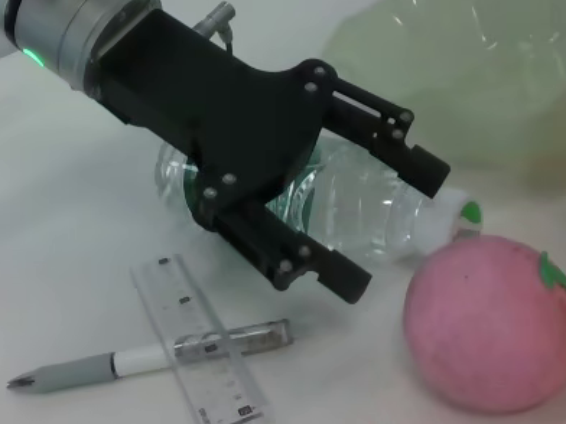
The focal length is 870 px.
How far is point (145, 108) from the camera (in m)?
0.37
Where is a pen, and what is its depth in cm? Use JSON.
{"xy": [264, 336], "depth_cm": 39.8}
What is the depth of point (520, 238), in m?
0.42
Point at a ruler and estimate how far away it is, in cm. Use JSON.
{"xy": [220, 390], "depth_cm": 36.8}
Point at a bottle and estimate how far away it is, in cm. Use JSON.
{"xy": [348, 199], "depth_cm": 42.2}
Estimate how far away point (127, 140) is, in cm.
64.4
